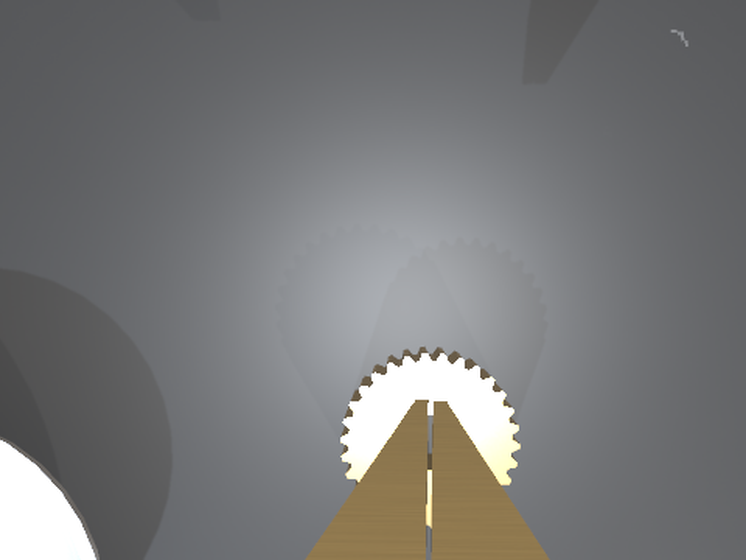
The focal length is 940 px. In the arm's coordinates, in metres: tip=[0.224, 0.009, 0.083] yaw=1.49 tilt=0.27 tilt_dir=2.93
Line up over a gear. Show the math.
Gear: pixel (429, 383)
Spot straight below the gripper: (424, 397)
Gap right in the image ≈ 0.001 m
Gap up in the image ≈ 0.003 m
Image right, in the arm's axes = (cos(yaw), sin(yaw)) = (cos(1.49), sin(1.49)) = (0.081, 0.997)
Image up, in the arm's axes = (-sin(yaw), cos(yaw)) = (-0.997, 0.081)
Move = gap right × image right + gap up × image up = 0.001 × (0.081, 0.997) + 0.003 × (-0.997, 0.081) = (-0.003, 0.001) m
Target = tip + move = (0.224, 0.009) + (-0.003, 0.001) = (0.221, 0.010) m
Distance to move = √((-0.003)² + 0.001²) = 0.003 m
Lined up already (within 0.02 m)? 0.003 < 0.02, so yes
